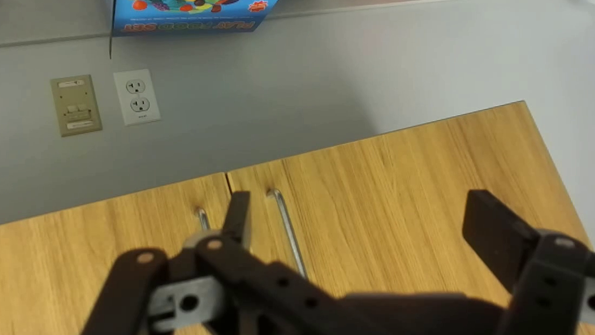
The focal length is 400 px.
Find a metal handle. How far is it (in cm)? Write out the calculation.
Pixel: (273, 193)
Edges: (272, 189), (306, 273)
Apparent span = √((306 - 272)² + (273 - 189)²) = 91 px
Real span ≈ 9.3 cm
Distance = focal length × real span / apparent span = 400 × 9.3 / 91 = 40.9 cm
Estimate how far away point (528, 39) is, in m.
1.153
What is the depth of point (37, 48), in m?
0.746
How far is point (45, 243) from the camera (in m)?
0.352
